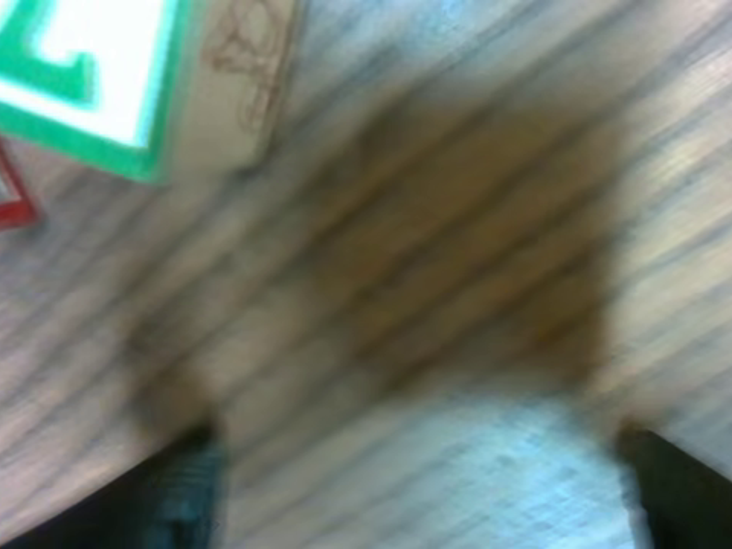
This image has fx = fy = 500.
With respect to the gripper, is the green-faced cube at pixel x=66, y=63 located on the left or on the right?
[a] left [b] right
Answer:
a
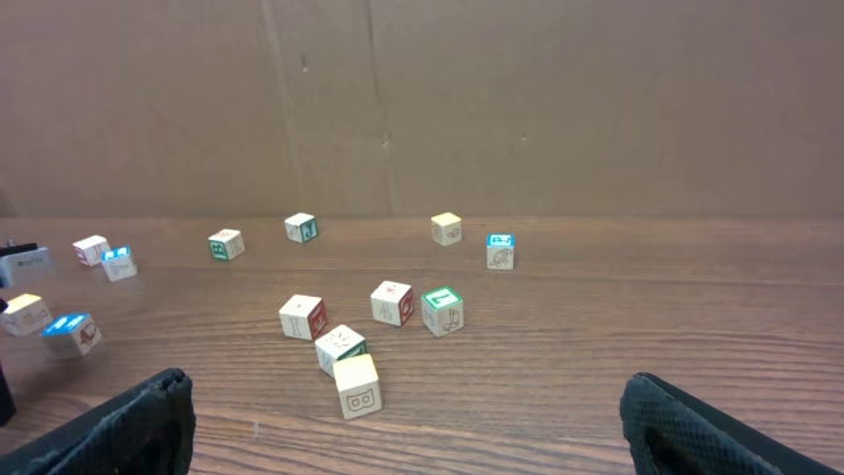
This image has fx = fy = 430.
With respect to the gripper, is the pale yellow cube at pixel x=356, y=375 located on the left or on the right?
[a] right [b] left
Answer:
b
